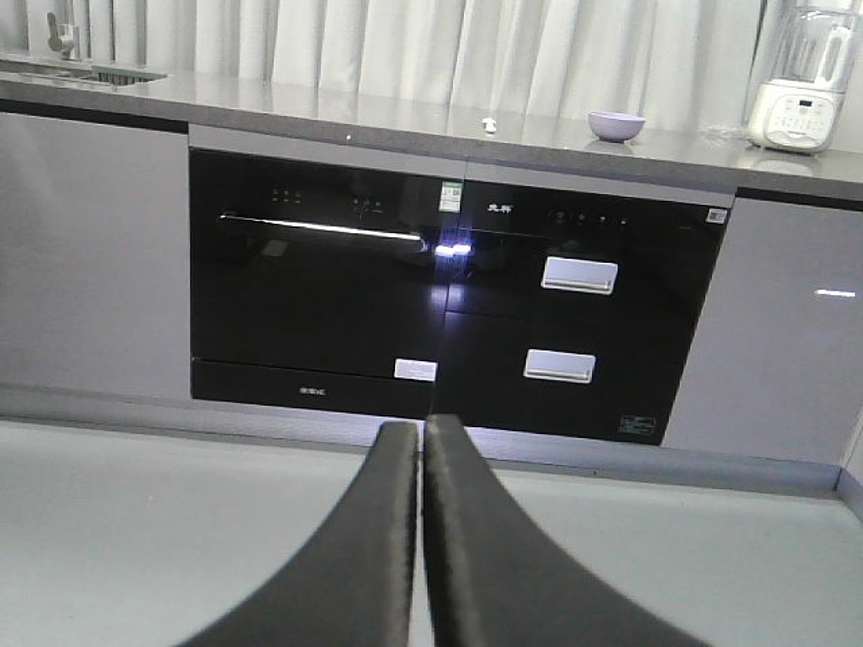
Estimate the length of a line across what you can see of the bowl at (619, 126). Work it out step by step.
Real span: about 11.8 cm
Opposite edges: (590, 124), (639, 129)
Span in pixels = sqrt((639 - 590)^2 + (129 - 124)^2) = 49 px
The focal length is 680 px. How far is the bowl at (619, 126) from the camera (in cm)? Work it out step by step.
Depth = focal length * real span / span in pixels = 680 * 11.8 / 49 = 163.8 cm
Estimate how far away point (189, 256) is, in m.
1.54
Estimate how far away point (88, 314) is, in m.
1.55
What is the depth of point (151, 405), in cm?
165.2
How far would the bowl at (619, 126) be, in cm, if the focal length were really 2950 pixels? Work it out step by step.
Depth = focal length * real span / span in pixels = 2950 * 11.8 / 49 = 710.4 cm
